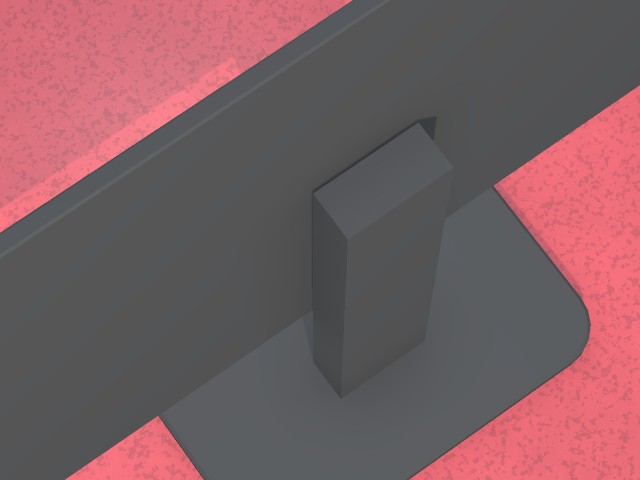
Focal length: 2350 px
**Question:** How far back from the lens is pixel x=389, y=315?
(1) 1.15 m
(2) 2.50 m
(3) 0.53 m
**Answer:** 1

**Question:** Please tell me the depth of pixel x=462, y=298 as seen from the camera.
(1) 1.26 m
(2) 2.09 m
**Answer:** 1

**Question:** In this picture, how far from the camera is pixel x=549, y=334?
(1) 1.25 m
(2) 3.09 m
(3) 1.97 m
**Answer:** 1

